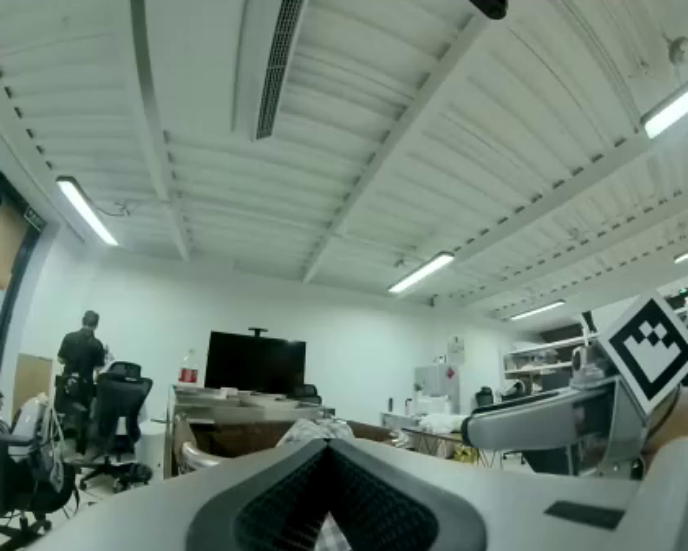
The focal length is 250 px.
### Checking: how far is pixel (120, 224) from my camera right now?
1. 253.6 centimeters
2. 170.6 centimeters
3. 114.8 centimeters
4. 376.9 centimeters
1. 253.6 centimeters

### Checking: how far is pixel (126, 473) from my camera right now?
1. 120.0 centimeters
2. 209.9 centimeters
1. 120.0 centimeters

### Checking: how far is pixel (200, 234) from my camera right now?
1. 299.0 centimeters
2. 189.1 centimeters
1. 299.0 centimeters

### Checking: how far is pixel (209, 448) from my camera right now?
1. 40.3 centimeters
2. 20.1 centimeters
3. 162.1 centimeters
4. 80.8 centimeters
1. 40.3 centimeters

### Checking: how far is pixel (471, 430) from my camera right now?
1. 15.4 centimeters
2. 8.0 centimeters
1. 15.4 centimeters

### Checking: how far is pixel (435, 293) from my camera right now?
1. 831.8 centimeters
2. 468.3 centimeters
2. 468.3 centimeters

